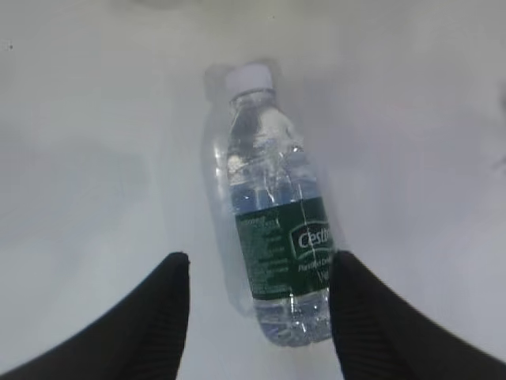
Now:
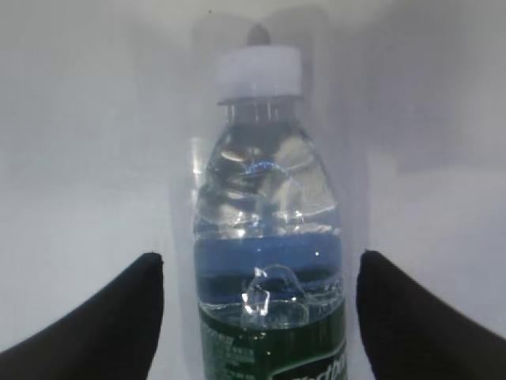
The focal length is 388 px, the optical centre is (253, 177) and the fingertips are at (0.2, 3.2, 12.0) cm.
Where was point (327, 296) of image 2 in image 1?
[310, 183]
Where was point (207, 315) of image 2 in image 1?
[242, 214]
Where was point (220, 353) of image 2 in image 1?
[258, 231]
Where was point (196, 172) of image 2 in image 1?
[217, 157]
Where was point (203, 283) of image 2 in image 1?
[235, 194]
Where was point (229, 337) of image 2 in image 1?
[262, 217]
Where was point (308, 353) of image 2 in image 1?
[308, 217]
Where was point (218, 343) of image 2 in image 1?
[256, 226]
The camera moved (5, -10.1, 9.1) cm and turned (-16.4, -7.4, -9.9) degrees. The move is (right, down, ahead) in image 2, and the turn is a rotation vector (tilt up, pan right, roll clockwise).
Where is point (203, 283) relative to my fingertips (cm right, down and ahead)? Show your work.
In image 1: (235, 194)
Lens distortion: small
Without the rotation = (235, 194) rotated by (16.4, 7.4, 9.9) degrees = (293, 82)
Shift in y = 82 - 283 = -201 px
Pixels from centre = 82 - 177 = -95 px
Depth = (focal length * move down - pixels from centre * move ahead) / shift = (388 * (-10.1) - (-95) * 9.1) / (-201) = (-3918.8 - (-864.5)) / (-201) = -3054.3 / (-201) = 15.2 cm
Right of the camera = (x - centre x) * depth / focal length = (203 - 253) * 15.2 / 388 = -2.0 cm
Down from the camera = (y - centre y) * depth / focal length = (283 - 177) * 15.2 / 388 = 4.2 cm
Offset = (right, down, depth) - fingertips = (-2.0, 4.2, 15.2) - (0.2, 3.2, 12.0) = (-2.2, 1.0, 3.2) cm
Between the fingers? no
